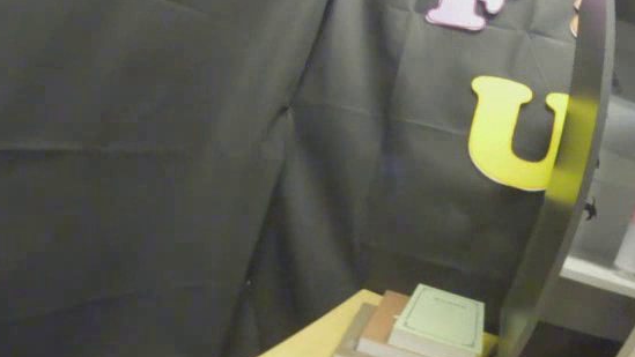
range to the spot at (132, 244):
772 millimetres.
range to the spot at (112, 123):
693 millimetres.
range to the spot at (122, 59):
673 millimetres.
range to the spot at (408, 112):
1019 millimetres.
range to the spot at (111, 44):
644 millimetres.
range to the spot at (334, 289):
1071 millimetres.
